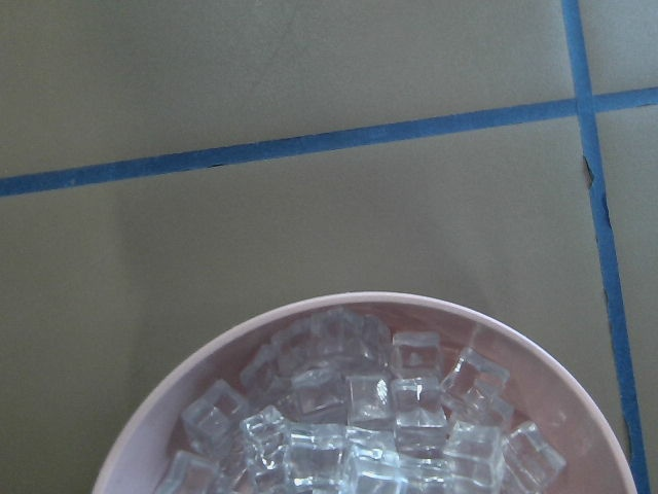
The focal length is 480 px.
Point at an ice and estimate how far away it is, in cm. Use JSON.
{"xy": [416, 357], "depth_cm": 21.5}
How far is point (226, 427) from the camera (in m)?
0.215
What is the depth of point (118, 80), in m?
0.260
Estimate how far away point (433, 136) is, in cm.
26.9
